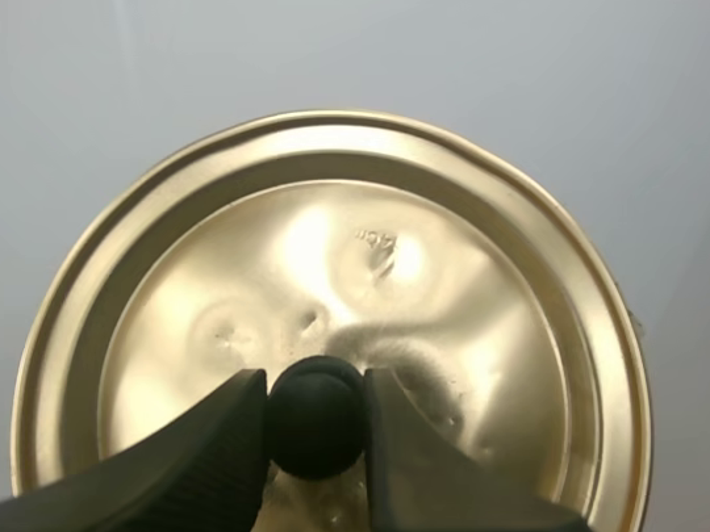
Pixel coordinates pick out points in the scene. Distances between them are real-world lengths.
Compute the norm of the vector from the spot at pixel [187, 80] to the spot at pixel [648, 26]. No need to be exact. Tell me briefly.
approx 14 inches

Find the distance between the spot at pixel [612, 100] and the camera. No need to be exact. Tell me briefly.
The camera is 15 inches from the spot at pixel [612, 100].

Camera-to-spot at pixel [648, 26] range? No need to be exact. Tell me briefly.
That's 15 inches.

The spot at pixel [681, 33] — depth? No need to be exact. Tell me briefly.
That's 15 inches.

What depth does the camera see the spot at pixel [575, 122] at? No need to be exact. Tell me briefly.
Roughly 15 inches from the viewpoint.

